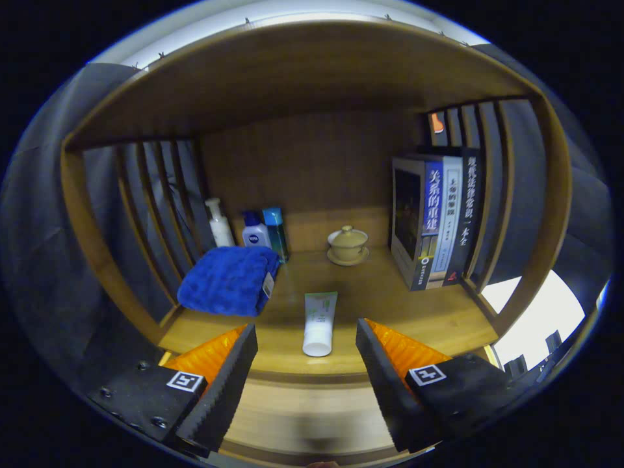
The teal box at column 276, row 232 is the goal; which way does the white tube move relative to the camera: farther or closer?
Farther.
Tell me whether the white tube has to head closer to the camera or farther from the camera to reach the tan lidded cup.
Farther.
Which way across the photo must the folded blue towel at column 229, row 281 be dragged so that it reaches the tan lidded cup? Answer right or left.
Right.
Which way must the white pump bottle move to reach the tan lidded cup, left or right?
Right.
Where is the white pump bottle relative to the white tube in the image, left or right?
Left.
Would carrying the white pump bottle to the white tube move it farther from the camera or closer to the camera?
Closer.
